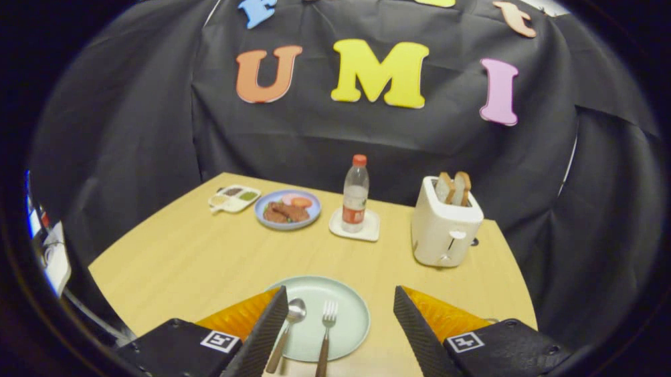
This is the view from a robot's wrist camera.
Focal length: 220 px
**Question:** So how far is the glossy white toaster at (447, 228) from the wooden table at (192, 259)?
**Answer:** about 23.1 in

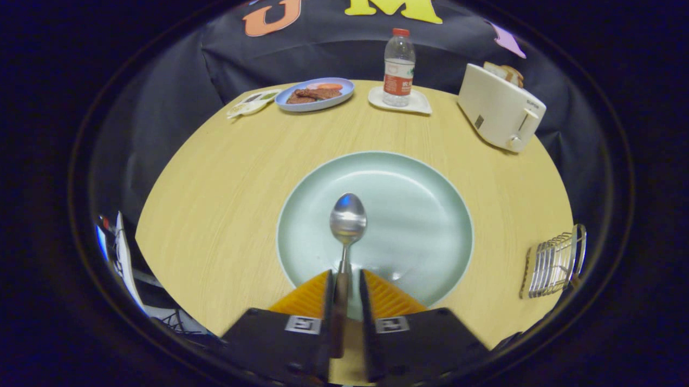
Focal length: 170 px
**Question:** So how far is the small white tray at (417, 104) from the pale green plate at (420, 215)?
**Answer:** about 12.9 in

